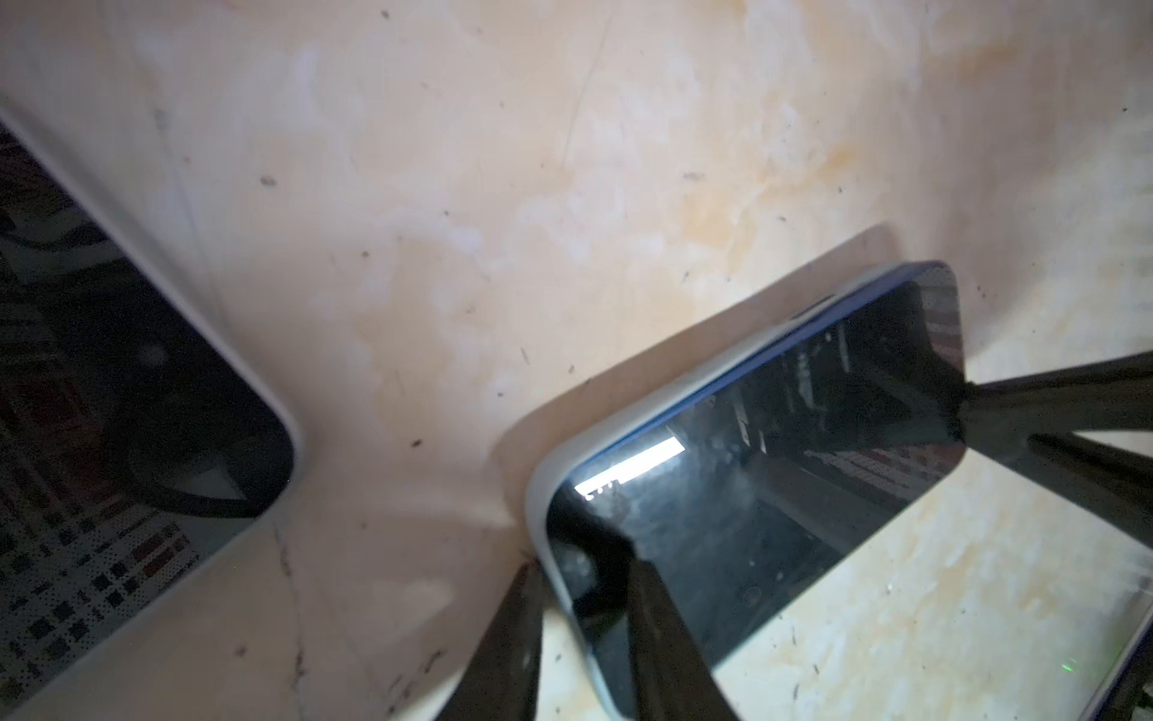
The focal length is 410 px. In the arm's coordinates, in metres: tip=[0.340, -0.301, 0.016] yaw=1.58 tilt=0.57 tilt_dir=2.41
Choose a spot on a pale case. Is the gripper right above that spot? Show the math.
Pale case: pixel (535, 498)
Going straight down, the gripper lands at: (582, 590)
Offset right in the picture ≈ -0.010 m
Offset up in the picture ≈ 0.022 m
Picture right, in the arm's axes = (cos(yaw), sin(yaw)) = (cos(1.58), sin(1.58)) = (-0.009, 1.000)
Picture up, in the arm's axes = (-sin(yaw), cos(yaw)) = (-1.000, -0.009)
Move = offset right × picture right + offset up × picture up = -0.010 × (-0.009, 1.000) + 0.022 × (-1.000, -0.009) = (-0.022, -0.010) m
New position = tip + move = (0.340, -0.301) + (-0.022, -0.010) = (0.318, -0.311) m
Distance to move = √((-0.022)² + (-0.010)²) = 0.024 m
Lined up (within 0.02 m)? 0.024 ≥ 0.02, so no
